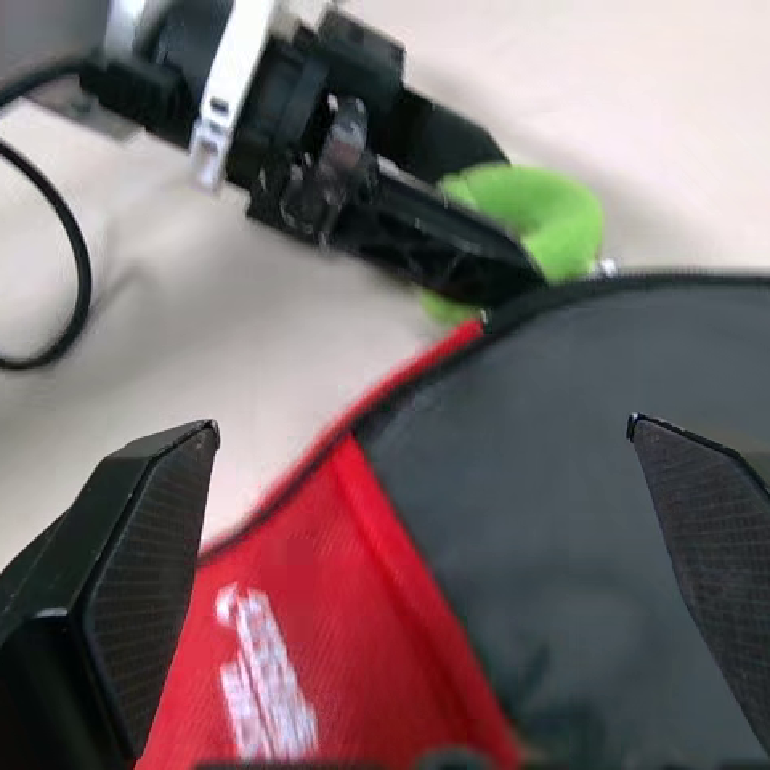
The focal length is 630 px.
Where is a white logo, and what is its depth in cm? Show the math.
Location: (273, 721)
Edge pixels: (220, 682), (291, 665)
Apparent span = sqrt((291 - 220)^2 + (682 - 665)^2) = 73 px
Real span ≈ 1.7 cm
Distance from the camera = focal length * real span / apparent span = 630 * 1.7 / 73 = 14.7 cm
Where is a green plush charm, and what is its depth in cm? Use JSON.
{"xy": [544, 207], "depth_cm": 22.1}
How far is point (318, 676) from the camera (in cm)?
14.2
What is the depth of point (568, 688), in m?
0.14
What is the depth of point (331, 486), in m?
0.17
